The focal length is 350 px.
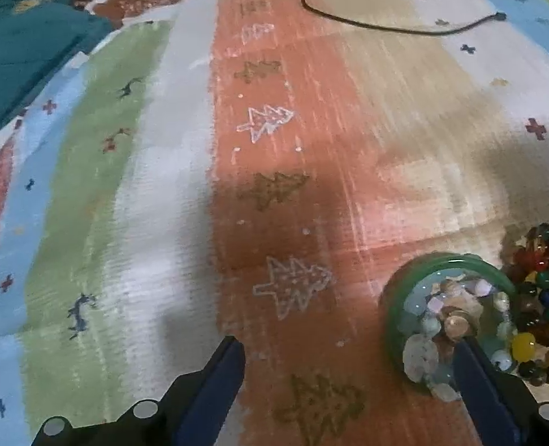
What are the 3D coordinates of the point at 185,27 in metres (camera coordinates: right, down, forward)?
(-0.119, -0.236, 0.367)

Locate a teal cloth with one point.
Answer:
(4, 73)

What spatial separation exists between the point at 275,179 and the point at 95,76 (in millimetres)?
319

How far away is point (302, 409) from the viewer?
0.475 feet

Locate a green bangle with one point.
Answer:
[448,323]

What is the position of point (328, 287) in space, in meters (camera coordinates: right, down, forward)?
(0.028, 0.033, 0.177)

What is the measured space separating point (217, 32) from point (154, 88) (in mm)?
94

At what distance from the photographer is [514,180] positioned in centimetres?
17.6

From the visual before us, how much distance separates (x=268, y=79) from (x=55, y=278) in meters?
0.230

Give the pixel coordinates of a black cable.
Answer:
(397, 30)

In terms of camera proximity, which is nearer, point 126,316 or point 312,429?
point 312,429

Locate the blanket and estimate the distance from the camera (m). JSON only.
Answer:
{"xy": [342, 163], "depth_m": 0.213}

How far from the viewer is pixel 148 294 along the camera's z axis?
19.5 centimetres

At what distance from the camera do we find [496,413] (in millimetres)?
61

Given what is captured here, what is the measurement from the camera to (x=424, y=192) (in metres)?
0.189

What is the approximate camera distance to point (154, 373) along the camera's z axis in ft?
0.565

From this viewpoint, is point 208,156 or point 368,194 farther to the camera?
point 208,156

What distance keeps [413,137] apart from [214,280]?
15.4 centimetres

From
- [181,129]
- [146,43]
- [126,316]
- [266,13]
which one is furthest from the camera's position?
[146,43]

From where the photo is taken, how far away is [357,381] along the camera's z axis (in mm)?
147

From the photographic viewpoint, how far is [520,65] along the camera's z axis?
0.227m
